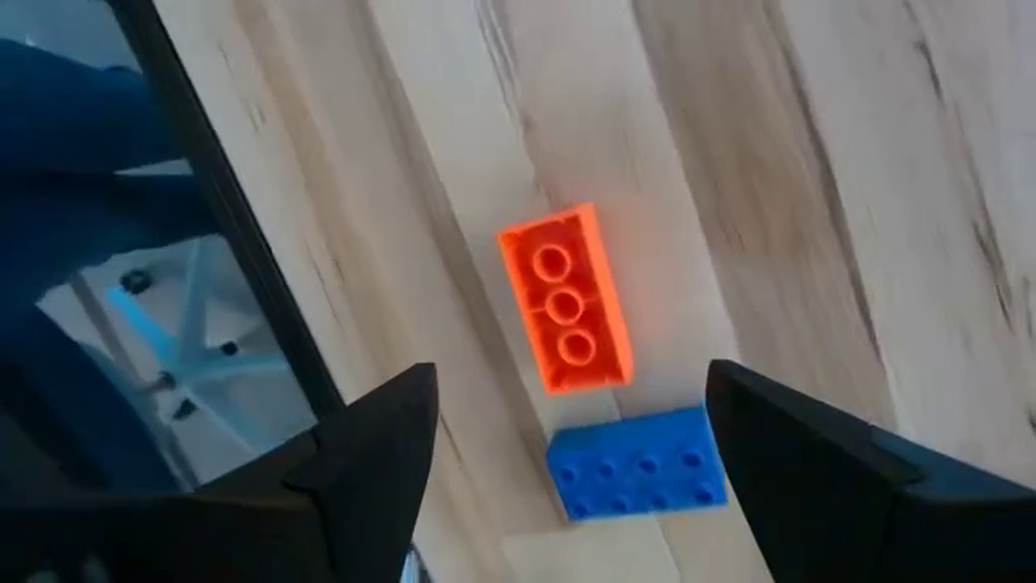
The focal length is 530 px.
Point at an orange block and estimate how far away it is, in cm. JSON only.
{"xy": [552, 248], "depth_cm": 18.2}
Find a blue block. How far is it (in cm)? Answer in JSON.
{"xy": [635, 467], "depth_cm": 20.1}
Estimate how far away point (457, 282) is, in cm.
22.1
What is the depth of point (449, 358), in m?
0.233
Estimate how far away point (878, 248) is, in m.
0.173
